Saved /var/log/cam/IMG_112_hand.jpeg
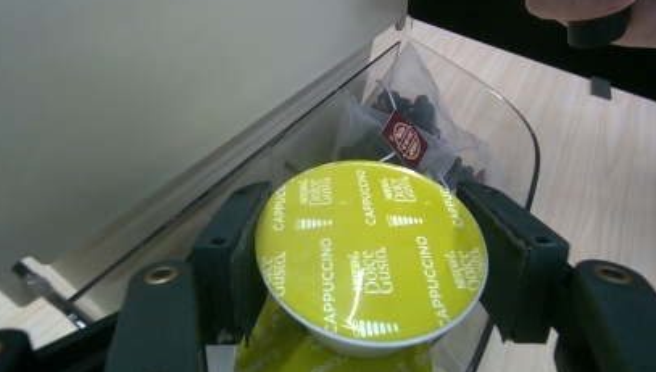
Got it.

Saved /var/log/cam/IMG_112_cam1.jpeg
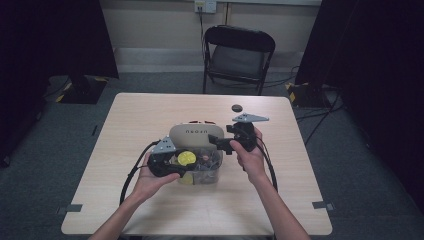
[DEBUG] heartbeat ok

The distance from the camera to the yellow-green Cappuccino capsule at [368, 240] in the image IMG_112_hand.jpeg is 7.7 centimeters.
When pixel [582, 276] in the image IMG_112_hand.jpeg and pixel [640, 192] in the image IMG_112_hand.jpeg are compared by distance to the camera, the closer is pixel [582, 276] in the image IMG_112_hand.jpeg.
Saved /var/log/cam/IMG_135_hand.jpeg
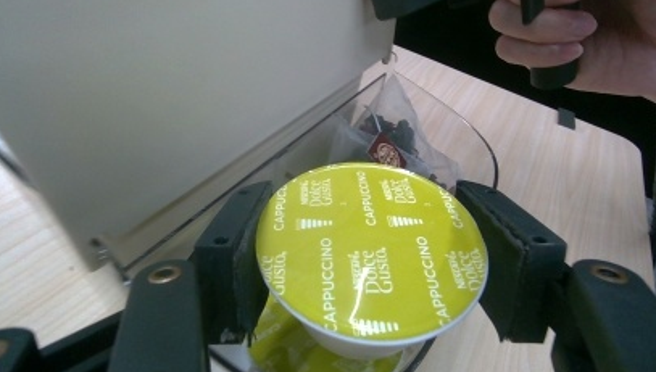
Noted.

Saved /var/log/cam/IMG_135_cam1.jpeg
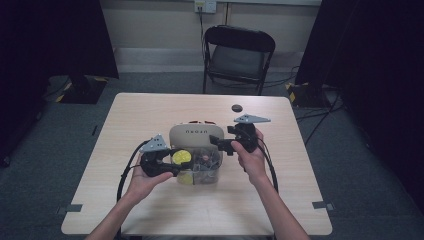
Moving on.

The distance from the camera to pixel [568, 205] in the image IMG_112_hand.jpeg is 27.1 centimeters.
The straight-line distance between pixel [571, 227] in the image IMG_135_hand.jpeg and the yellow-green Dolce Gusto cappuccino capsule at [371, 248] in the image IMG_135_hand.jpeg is 30.6 centimeters.
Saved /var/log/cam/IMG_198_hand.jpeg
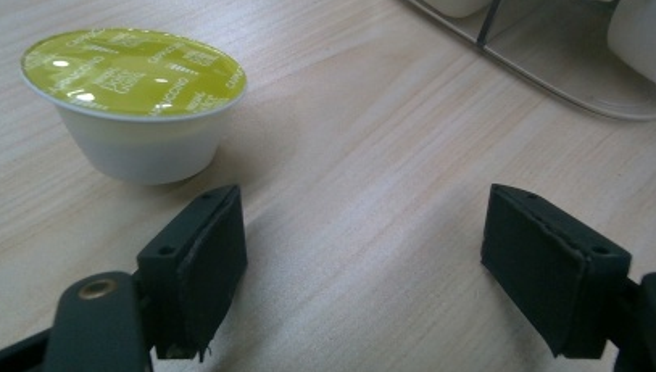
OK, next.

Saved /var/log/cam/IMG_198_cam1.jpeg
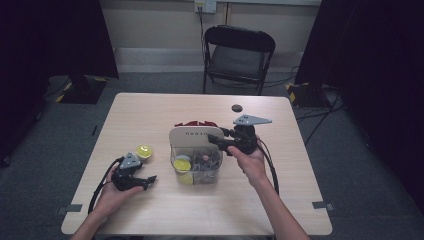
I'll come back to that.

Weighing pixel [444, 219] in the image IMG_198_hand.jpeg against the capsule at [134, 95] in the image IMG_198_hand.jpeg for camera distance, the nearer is the capsule at [134, 95] in the image IMG_198_hand.jpeg.
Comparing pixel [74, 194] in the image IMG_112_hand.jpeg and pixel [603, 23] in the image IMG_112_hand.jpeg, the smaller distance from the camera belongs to pixel [74, 194] in the image IMG_112_hand.jpeg.
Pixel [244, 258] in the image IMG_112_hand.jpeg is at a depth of 7.4 centimeters.
